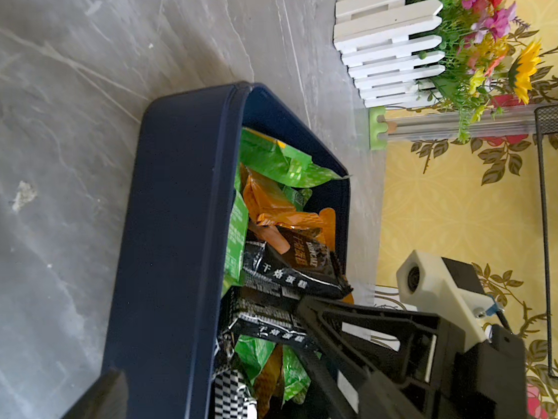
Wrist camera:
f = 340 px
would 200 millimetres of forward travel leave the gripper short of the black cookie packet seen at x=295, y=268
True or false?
false

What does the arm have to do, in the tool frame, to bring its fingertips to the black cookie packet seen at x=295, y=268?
right 35 millimetres, down 35 millimetres, forward 99 millimetres

